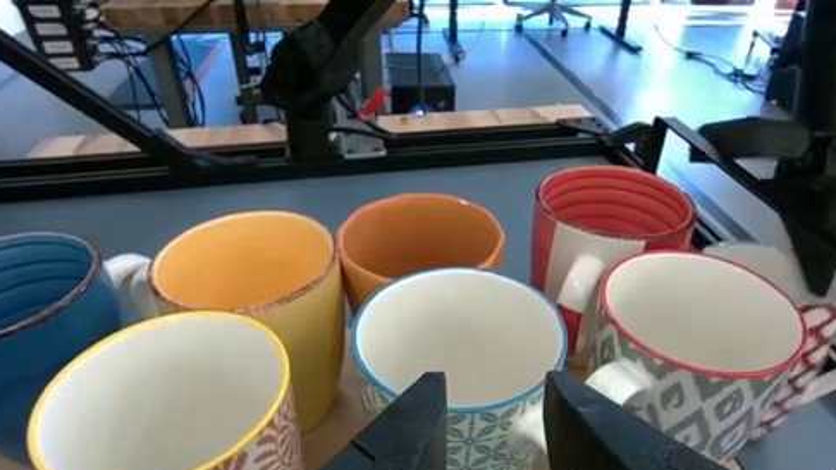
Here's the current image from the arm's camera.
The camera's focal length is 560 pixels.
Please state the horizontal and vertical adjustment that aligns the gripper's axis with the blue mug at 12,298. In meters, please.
0.235 meters to the left; 0.041 meters down.
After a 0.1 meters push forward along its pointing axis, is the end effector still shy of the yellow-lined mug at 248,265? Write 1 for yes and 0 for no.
1
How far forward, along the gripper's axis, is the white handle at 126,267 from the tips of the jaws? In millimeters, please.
184 millimeters.
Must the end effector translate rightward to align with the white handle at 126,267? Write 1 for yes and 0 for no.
0
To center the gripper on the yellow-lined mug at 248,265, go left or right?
Left.
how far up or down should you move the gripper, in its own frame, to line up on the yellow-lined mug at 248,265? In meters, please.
0.030 meters down.
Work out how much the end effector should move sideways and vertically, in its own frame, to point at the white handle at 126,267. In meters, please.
0.182 meters to the left; 0.029 meters down.
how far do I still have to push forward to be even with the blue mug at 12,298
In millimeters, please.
169 millimeters.
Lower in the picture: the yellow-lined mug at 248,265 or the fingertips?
The fingertips.
